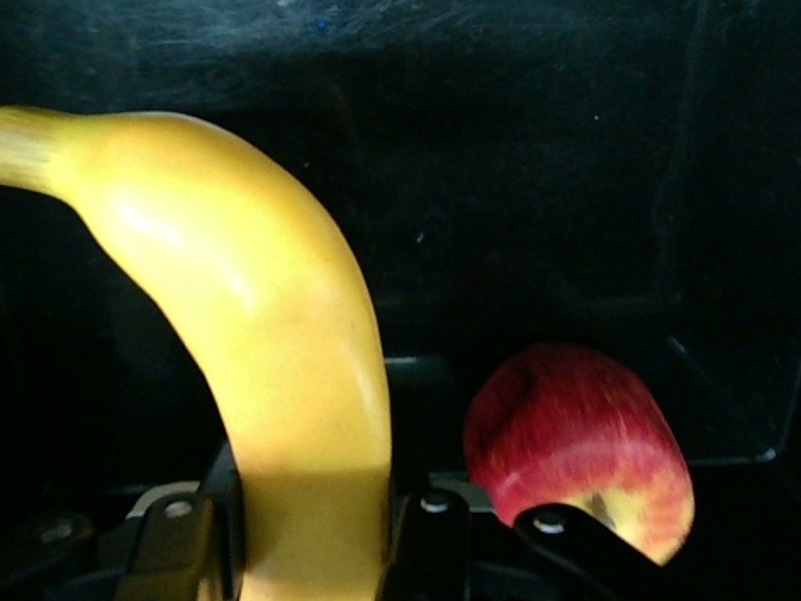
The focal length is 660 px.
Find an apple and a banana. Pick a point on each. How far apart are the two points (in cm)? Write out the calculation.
Apple: pixel (562, 426), depth ≈ 20.4 cm
Banana: pixel (243, 258), depth ≈ 11.6 cm
Gap in the image plane ≈ 10.2 cm
Depth gap = 20.4 − 11.6 = 8.8 cm
Straight-line distance = √(gap in the image plane² + depth gap²) = √(10.2² + 8.8²) = 13.5 cm
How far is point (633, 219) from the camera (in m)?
0.228
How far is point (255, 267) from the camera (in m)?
0.116
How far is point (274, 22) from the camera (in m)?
0.194
